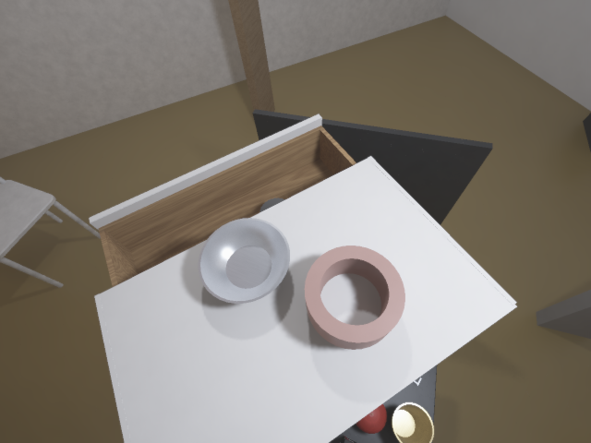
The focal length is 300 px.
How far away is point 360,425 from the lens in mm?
721

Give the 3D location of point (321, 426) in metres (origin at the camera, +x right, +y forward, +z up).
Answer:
(0.027, 0.308, -0.213)

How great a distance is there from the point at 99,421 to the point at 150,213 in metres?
1.621

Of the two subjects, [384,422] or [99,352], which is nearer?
[384,422]

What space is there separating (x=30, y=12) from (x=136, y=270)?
251.1 centimetres

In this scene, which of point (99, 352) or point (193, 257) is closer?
point (193, 257)

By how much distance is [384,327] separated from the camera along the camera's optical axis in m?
0.309

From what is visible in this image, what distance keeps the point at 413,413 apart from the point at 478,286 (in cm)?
55.7

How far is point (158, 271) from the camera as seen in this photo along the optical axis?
0.413m

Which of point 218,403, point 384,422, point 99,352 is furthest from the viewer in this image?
point 99,352

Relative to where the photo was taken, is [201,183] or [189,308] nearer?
[189,308]

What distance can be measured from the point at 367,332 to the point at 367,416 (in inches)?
21.59

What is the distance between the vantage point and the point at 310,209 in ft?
1.470

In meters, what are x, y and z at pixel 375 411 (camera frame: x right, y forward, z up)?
(0.193, 0.719, -0.458)

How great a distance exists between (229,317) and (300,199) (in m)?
0.198

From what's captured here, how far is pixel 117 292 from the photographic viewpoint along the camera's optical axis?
0.401 meters

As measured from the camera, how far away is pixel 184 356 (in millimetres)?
353

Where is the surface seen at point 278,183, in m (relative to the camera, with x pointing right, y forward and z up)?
(-0.035, 0.617, 0.079)

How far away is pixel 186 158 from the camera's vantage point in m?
2.430

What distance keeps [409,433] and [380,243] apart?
631mm

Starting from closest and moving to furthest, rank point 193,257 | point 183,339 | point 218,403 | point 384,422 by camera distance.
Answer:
1. point 218,403
2. point 183,339
3. point 193,257
4. point 384,422

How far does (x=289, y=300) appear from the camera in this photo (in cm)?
37.9

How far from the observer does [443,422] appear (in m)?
1.413
